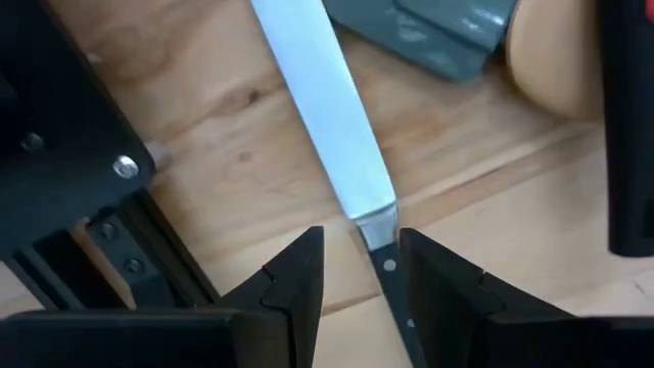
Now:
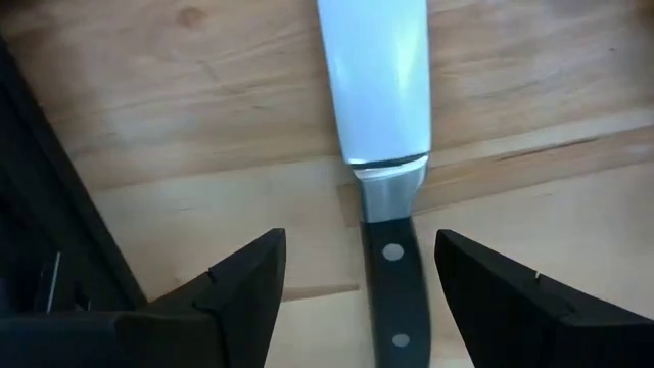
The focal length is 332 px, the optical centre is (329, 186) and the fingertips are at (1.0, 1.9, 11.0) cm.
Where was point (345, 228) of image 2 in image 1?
[360, 256]
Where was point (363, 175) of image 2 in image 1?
[360, 222]
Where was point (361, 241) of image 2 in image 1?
[370, 262]
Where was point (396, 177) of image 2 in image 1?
[381, 219]
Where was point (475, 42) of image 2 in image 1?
[408, 132]
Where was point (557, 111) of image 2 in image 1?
[471, 157]
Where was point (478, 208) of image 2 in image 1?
[440, 227]
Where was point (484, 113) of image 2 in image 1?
[425, 169]
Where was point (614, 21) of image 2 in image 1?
[486, 103]
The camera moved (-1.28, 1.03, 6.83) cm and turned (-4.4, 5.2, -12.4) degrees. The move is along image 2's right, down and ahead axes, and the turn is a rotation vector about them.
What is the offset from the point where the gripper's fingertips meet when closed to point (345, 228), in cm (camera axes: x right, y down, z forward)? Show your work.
Same point in image 1: (360, 256)
Lens distortion: small
With the camera's turn undone = (360, 256) rotated by (4.4, -5.2, 12.4) degrees = (317, 231)
Shift in x = 317 - 345 = -28 px
Pixels from centre = 317 - 329 = -12 px
Depth = (focal length * move right - pixels from centre * move ahead) / shift = (332 * (-1.28) - (-12) * 6.83) / (-28) = (-424.96 - (-81.96)) / (-28) = -343 / (-28) = 12.2 cm
Right of the camera = (x - centre x) * depth / focal length = (345 - 329) * 12.2 / 332 = 0.6 cm
Down from the camera = (y - centre y) * depth / focal length = (228 - 186) * 12.2 / 332 = 1.5 cm
Offset = (right, down, depth) - fingertips = (0.6, 1.5, 12.2) - (1.0, 1.9, 11.0) = (-0.4, -0.4, 1.2) cm
If I closed now, would that point be between the fingertips? maybe
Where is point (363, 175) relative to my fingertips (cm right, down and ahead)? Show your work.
Same point in image 1: (360, 222)
Lens distortion: small
With the camera's turn undone = (360, 222) rotated by (4.4, -5.2, 12.4) degrees = (324, 199)
Shift in x = 324 - 363 = -39 px
Pixels from centre = 324 - 329 = -5 px
Depth = (focal length * move right - pixels from centre * move ahead) / shift = (332 * (-1.28) - (-5) * 6.83) / (-39) = (-424.96 - (-34.15)) / (-39) = -390.81 / (-39) = 10.0 cm
Right of the camera = (x - centre x) * depth / focal length = (363 - 329) * 10.0 / 332 = 1.0 cm
Down from the camera = (y - centre y) * depth / focal length = (175 - 186) * 10.0 / 332 = -0.3 cm
Offset = (right, down, depth) - fingertips = (1.0, -0.3, 10.0) - (1.0, 1.9, 11.0) = (0.0, -2.2, -1.0) cm
If I closed now, would that point be between the fingertips? no
